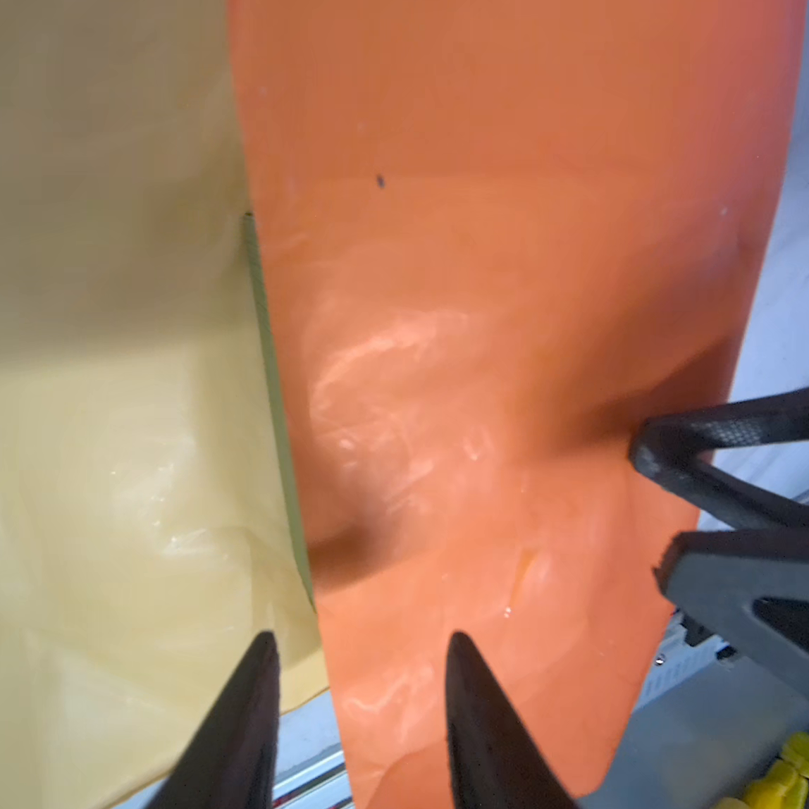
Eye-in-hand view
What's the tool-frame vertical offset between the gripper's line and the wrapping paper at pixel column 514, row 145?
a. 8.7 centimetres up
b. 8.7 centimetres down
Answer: a
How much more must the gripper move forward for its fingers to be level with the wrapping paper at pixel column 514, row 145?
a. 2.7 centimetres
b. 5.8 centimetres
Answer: a
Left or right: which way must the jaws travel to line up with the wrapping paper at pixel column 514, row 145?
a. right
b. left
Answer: a
